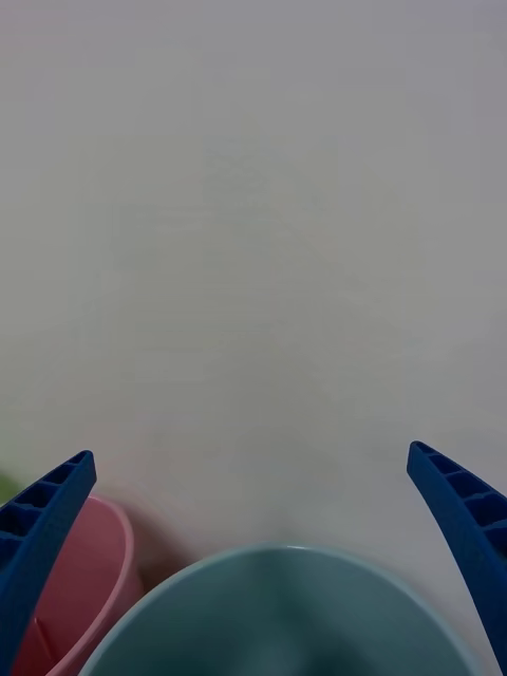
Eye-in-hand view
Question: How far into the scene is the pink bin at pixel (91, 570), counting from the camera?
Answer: 30.1 cm.

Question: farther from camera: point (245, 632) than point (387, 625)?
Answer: Yes.

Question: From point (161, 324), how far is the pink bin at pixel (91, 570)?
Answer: 20.1 cm.

